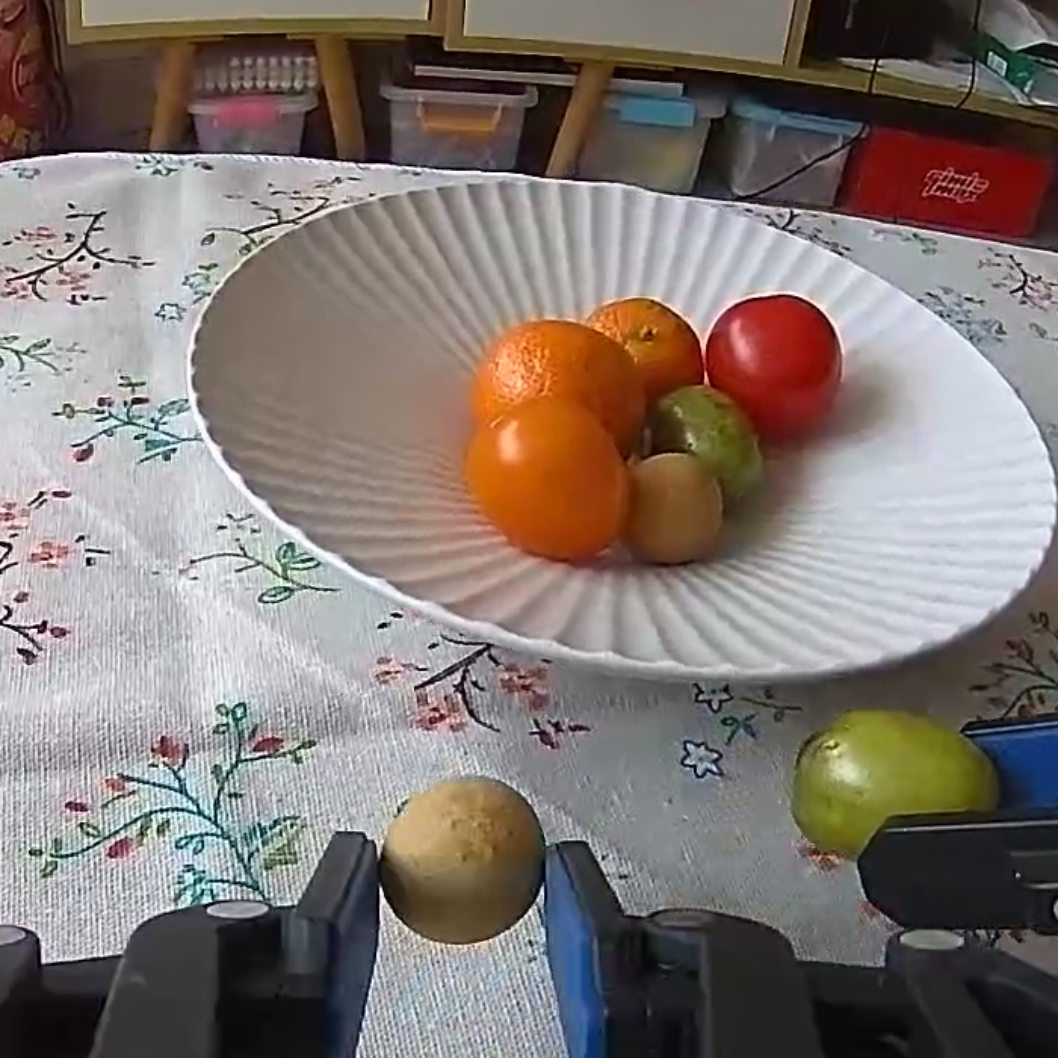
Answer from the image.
From the camera's view, is the claim 'the red tomato-like fruit located at <774, 351> is not right of the orange tomato located at <547, 475>' mistaken? yes
Would a leftward swipe starting at the red tomato-like fruit located at <774, 351>, as seen by the camera, head toward the orange tomato located at <547, 475>? yes
